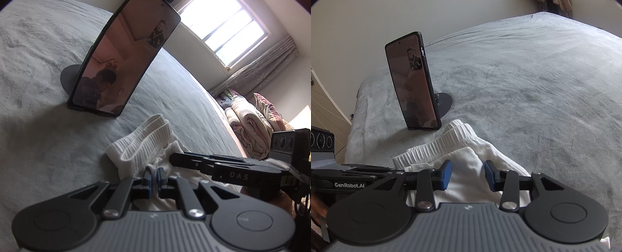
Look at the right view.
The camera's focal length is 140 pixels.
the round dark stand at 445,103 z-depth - 0.286 meters
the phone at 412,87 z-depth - 0.216 meters
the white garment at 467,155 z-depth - 0.150 meters
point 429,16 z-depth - 1.119 meters
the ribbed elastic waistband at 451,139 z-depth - 0.182 meters
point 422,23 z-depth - 1.130 meters
